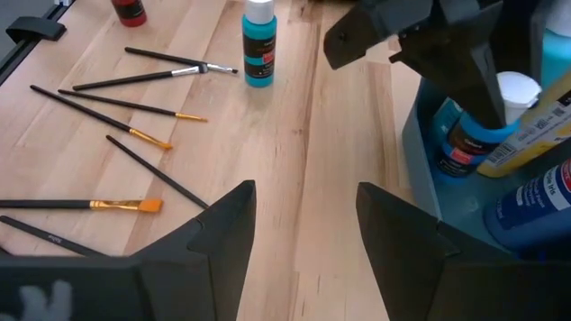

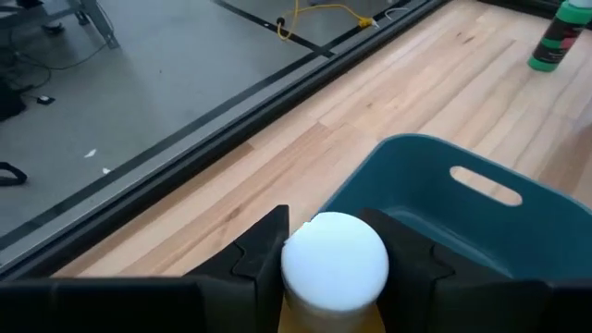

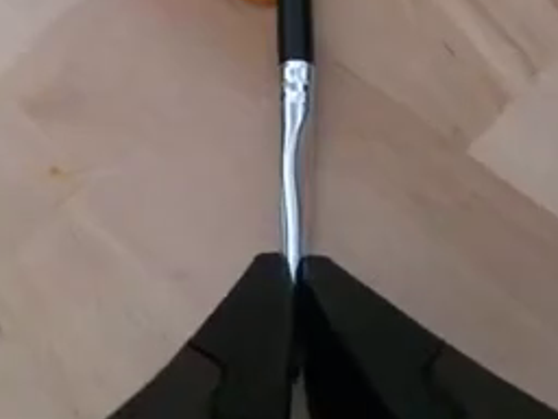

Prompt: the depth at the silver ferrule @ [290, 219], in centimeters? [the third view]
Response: around 10.4 centimeters

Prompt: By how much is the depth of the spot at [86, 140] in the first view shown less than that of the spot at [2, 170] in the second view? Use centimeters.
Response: 109.6 centimeters

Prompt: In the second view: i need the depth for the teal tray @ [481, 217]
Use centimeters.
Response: around 22.3 centimeters

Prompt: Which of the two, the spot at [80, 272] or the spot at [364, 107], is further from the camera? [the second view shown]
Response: the spot at [364, 107]

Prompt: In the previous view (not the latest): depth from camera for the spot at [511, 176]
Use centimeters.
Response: around 19.0 centimeters

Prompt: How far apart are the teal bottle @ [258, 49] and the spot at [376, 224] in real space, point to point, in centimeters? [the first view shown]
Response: around 24.7 centimeters

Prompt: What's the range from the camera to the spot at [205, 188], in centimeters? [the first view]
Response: around 26.6 centimeters

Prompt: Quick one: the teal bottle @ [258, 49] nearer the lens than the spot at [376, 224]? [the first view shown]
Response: nope

